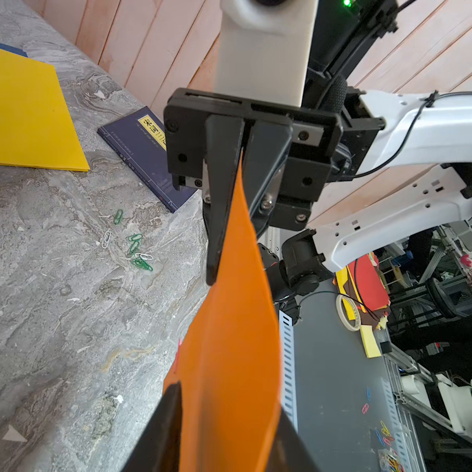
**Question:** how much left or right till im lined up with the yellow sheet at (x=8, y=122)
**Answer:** 28.1 centimeters to the left.

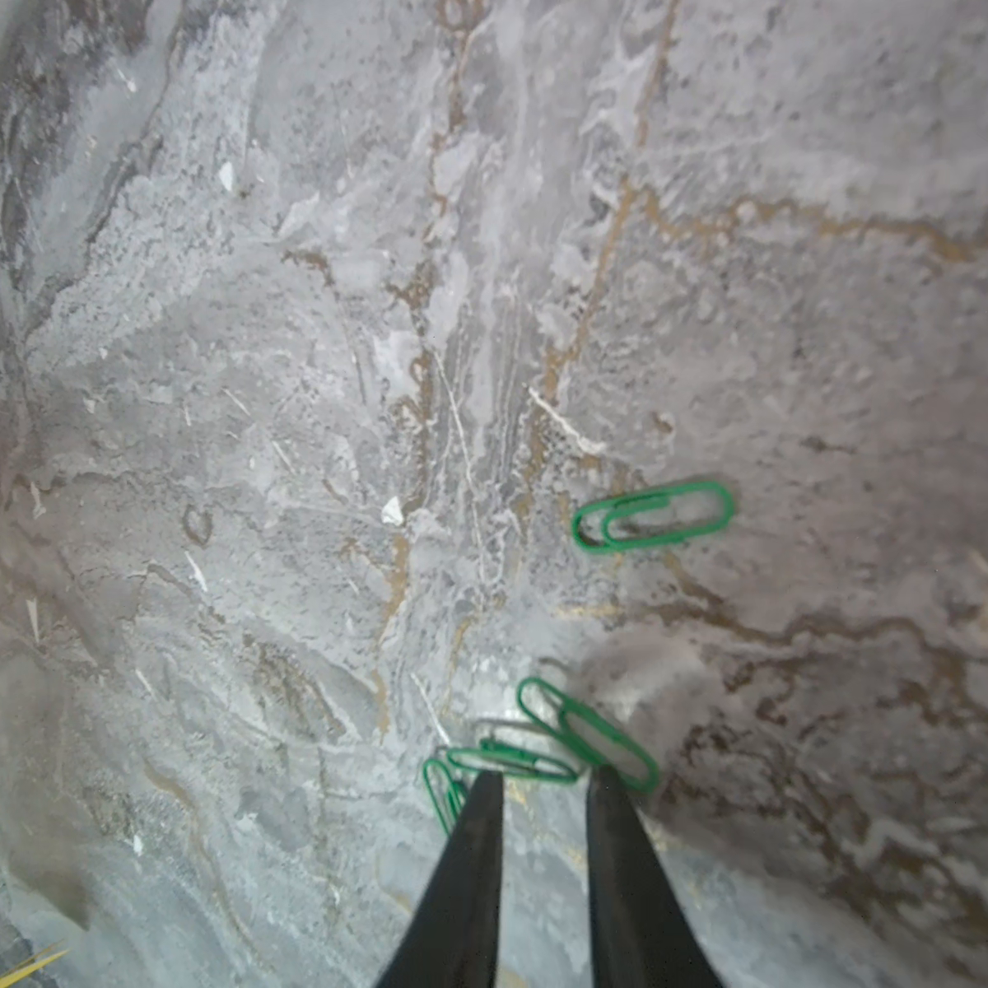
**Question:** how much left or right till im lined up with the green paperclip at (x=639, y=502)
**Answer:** 1.4 centimeters to the right.

